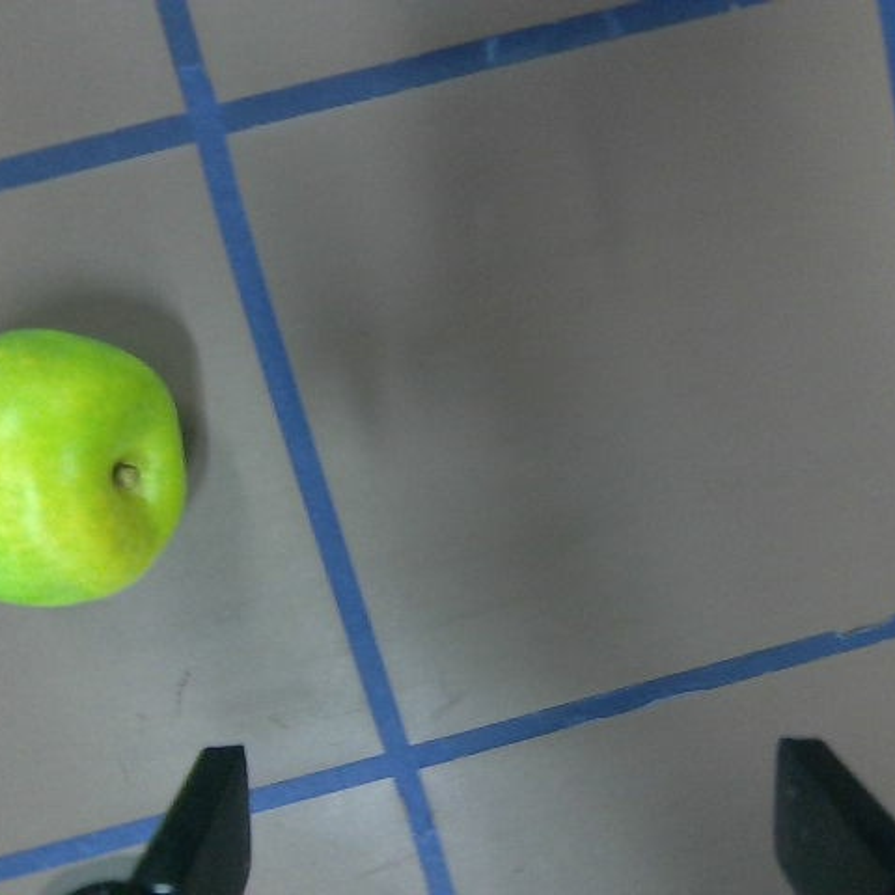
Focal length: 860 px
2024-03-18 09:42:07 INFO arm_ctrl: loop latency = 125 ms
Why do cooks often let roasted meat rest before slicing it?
Resting helps the meat keep more of its juices when it is cut.

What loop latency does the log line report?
The log reports a loop latency of 125 ms.

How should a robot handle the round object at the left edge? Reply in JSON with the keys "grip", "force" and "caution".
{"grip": "close the fingers on opposite sides", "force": "gentle but firm", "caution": "avoid bruising it or letting it roll away"}

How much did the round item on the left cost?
Can't tell from the photo.

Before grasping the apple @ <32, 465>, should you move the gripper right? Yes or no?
No

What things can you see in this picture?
There is a green apple, blue tape lines on a grey surface, and two dark gripper fingers.

